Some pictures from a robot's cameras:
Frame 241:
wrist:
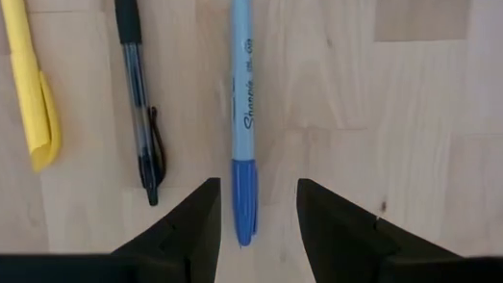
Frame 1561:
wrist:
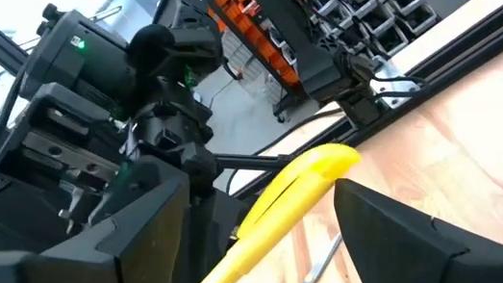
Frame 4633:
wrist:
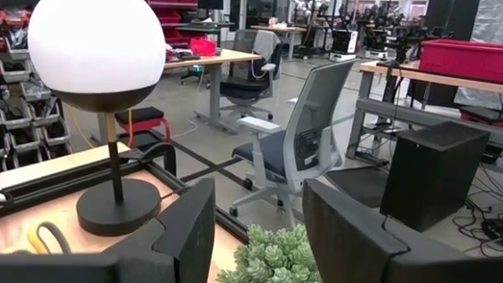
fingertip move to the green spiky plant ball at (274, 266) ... Right by 37 millimetres; down by 173 millimetres; forward by 149 millimetres
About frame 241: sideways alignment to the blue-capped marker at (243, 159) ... Left by 2 millimetres
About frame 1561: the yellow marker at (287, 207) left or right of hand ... Right
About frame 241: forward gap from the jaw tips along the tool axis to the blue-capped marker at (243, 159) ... 56 millimetres
